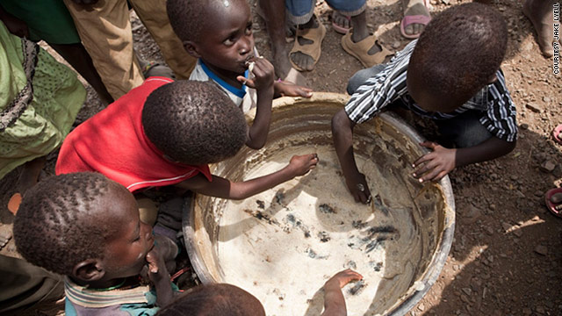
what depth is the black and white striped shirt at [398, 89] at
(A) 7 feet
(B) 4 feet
(B)
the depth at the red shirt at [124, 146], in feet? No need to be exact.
4 feet
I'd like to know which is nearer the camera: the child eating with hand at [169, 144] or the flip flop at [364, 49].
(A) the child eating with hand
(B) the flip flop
(A)
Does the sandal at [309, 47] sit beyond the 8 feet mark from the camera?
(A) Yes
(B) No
(B)
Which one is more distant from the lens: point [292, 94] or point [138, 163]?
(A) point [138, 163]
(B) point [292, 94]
(B)
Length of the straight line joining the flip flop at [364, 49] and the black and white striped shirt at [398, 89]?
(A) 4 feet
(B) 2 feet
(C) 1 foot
(B)
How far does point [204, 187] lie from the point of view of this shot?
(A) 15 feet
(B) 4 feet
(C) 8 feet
(B)
